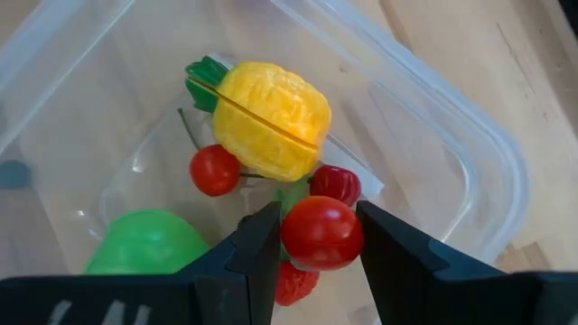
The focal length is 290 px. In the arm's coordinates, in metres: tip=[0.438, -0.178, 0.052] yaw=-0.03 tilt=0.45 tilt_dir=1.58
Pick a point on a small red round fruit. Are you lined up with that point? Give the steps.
Small red round fruit: at (322, 232)
Where the gripper would land: (319, 213)
Error right in the picture ≈ 0.000 m
Error up in the picture ≈ -0.004 m
Picture right, in the arm's axes = (cos(yaw), sin(yaw)) = (cos(-0.03), sin(-0.03)) = (1.000, -0.030)
Picture up, in the arm's axes = (-sin(yaw), cos(yaw)) = (0.030, 1.000)
Move = error right * picture right + error up * picture up = 0.000 * (1.000, -0.030) + (-0.004) * (0.030, 1.000) = (0.000, -0.004) m
New position = tip + move = (0.438, -0.178) + (0.000, -0.004) = (0.438, -0.182) m
Length of the move = sqrt(0.000^2 + (-0.004)^2) = 0.004 m
Lined up (within 0.02 m)? 0.004 < 0.02, so yes
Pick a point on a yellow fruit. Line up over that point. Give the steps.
Yellow fruit: at (270, 117)
Where the gripper would land: (319, 213)
Error right in the picture ≈ -0.019 m
Error up in the picture ≈ 0.038 m
Picture right, in the arm's axes = (cos(yaw), sin(yaw)) = (cos(-0.03), sin(-0.03)) = (1.000, -0.030)
Picture up, in the arm's axes = (-sin(yaw), cos(yaw)) = (0.030, 1.000)
Move = error right * picture right + error up * picture up = -0.019 * (1.000, -0.030) + 0.038 * (0.030, 1.000) = (-0.018, 0.039) m
New position = tip + move = (0.438, -0.178) + (-0.018, 0.039) = (0.420, -0.139) m
Length of the move = sqrt((-0.018)^2 + 0.039^2) = 0.043 m
Lined up before the move (within 0.02 m)? 0.043 >= 0.02, so no
